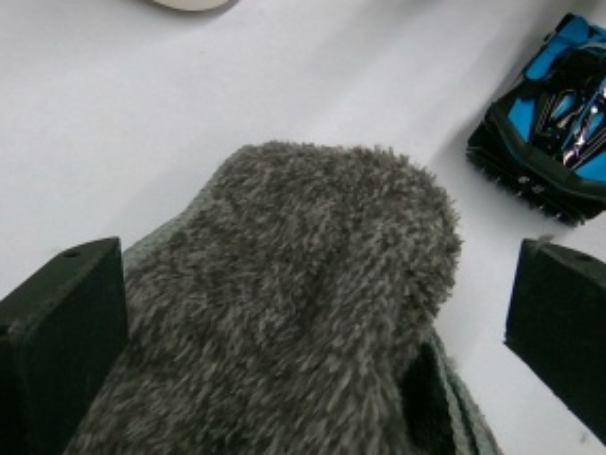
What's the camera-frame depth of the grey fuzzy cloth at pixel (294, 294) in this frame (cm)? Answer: Approx. 13.7cm
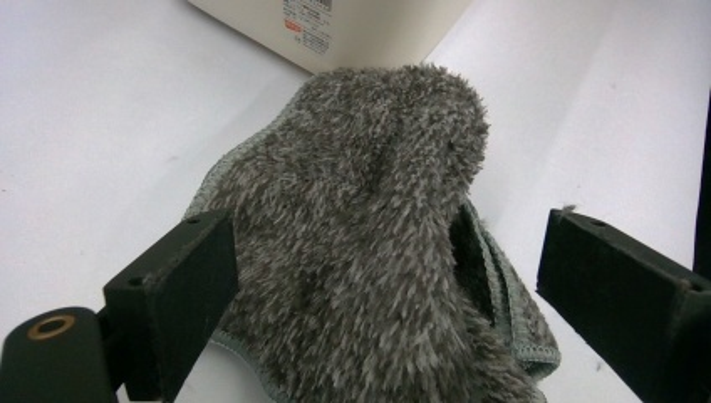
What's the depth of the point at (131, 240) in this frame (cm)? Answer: Approx. 16.2cm
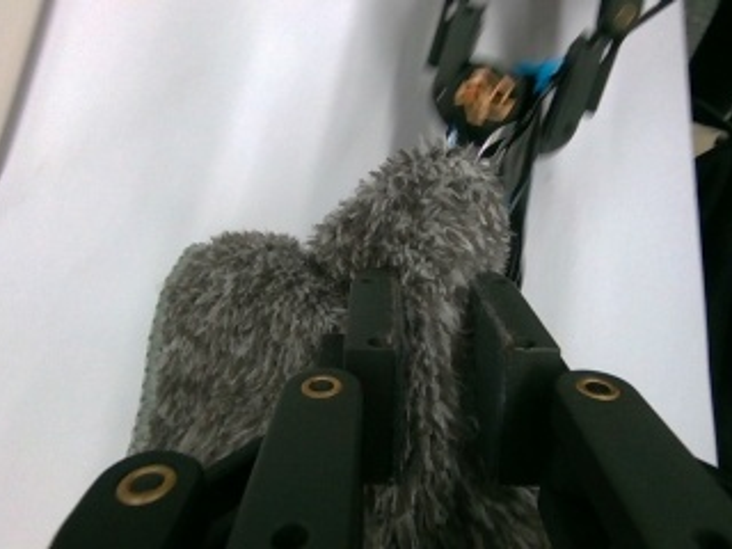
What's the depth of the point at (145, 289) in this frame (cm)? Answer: Approx. 19.5cm
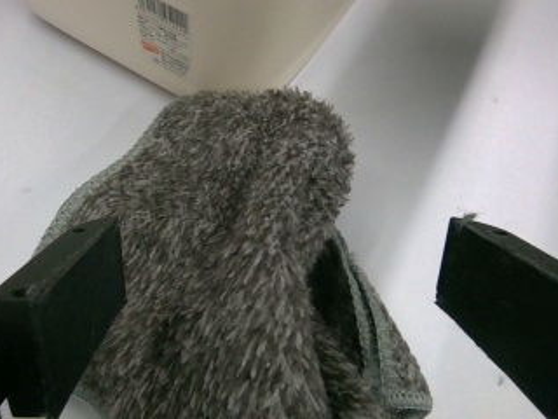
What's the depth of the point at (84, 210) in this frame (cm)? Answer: Approx. 13.2cm
